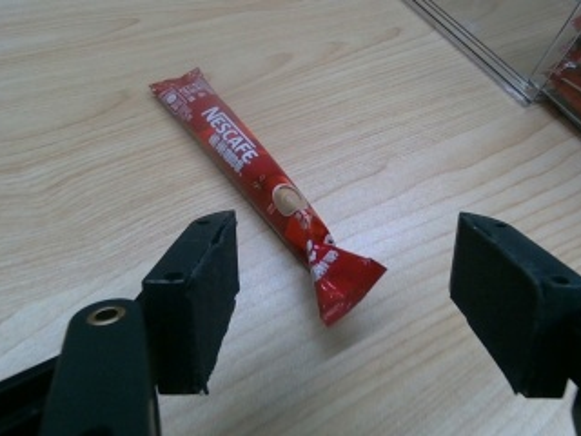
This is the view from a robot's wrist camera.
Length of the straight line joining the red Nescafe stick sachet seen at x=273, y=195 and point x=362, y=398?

Somewhere around 7.9 cm.

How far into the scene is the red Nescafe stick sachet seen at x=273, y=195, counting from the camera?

It's 15.5 cm away.

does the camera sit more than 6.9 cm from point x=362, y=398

Yes.

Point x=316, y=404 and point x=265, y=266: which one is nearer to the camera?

Point x=316, y=404 is closer.

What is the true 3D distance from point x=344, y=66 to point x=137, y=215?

roughly 14.4 cm

